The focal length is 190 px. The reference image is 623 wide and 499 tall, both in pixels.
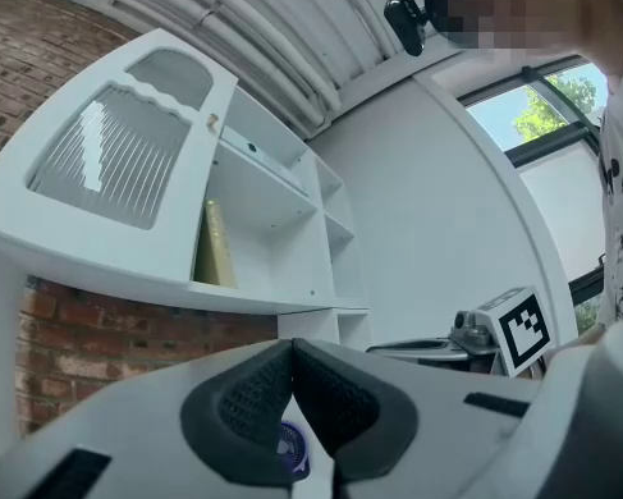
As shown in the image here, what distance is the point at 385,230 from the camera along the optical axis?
3.216 feet

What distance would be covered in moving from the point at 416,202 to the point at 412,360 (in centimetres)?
93.8

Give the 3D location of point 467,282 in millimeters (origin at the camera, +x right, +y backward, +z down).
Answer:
(664, -708, 140)

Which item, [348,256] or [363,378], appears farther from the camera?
[348,256]

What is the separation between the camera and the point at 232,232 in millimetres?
623

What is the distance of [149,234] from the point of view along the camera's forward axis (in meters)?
0.201

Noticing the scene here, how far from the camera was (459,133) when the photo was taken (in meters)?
0.854

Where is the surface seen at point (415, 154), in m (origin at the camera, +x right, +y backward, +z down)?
(0.605, -0.986, -0.541)

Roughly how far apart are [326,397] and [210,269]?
390 millimetres

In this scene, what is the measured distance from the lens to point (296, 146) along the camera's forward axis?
0.762 meters

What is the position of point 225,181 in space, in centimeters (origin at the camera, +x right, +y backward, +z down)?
(-23.1, -47.6, -18.8)

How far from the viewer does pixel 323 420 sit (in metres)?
0.078

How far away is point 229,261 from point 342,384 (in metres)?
0.393

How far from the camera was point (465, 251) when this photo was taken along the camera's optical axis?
0.743m

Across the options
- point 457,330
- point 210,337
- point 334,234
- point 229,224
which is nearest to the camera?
point 457,330

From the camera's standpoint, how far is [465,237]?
0.756 m

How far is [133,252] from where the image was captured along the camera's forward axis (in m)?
0.180

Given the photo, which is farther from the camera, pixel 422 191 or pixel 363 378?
pixel 422 191

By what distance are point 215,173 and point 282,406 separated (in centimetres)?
51.4

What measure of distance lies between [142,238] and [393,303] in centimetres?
93.3

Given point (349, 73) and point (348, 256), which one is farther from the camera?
point (349, 73)

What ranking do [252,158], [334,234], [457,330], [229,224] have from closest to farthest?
[457,330]
[252,158]
[229,224]
[334,234]

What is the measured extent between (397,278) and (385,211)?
0.360 meters
